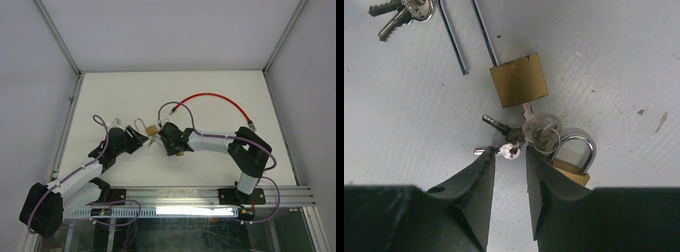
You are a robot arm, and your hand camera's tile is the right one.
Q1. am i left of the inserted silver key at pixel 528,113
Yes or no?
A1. yes

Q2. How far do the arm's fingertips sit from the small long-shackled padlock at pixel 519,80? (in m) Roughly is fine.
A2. 0.05

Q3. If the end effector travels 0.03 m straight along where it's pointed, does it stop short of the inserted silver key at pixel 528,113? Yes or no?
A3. no

